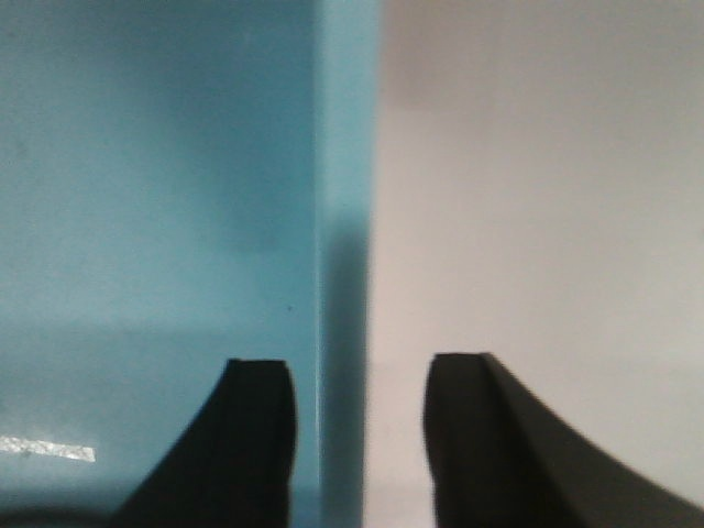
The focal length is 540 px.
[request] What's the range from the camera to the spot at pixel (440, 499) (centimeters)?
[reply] 8.3 centimeters
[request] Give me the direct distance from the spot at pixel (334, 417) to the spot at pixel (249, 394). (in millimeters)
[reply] 41 millimeters
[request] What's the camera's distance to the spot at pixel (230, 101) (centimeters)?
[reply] 16.7 centimeters
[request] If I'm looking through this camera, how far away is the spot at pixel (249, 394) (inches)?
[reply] 3.7 inches
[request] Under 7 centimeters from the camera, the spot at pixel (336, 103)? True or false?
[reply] false
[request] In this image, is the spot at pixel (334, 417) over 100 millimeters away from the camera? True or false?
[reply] true
